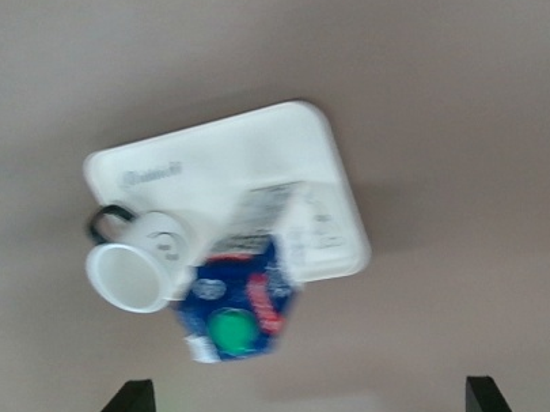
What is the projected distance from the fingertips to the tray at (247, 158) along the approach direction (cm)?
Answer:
44cm
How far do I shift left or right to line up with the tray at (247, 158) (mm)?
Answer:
95mm left
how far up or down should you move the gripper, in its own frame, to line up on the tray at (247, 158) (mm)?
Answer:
49mm up
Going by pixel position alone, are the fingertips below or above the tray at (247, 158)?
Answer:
below
